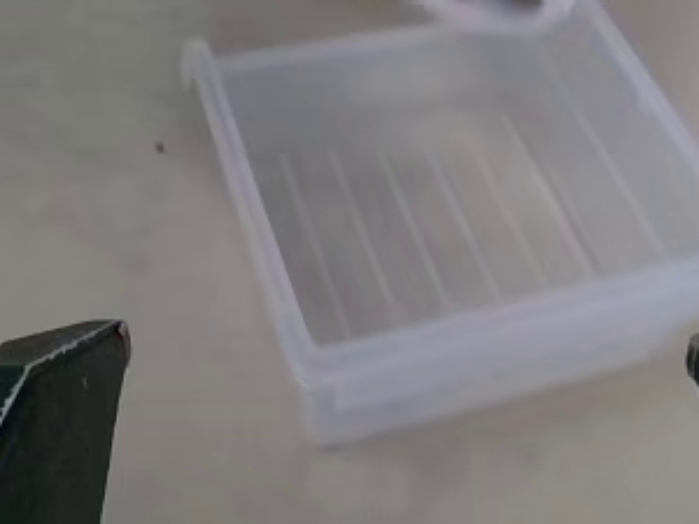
Checking: how far is the spot at (327, 259) from my camera right now, in metres? Answer: 0.223 metres
I'm wondering how far the spot at (399, 308) is from the box near (471, 227). Use metres. Answer: 0.033 metres
need distance the spot at (488, 411) to the spot at (506, 268)
Use metres. Answer: 0.042 metres
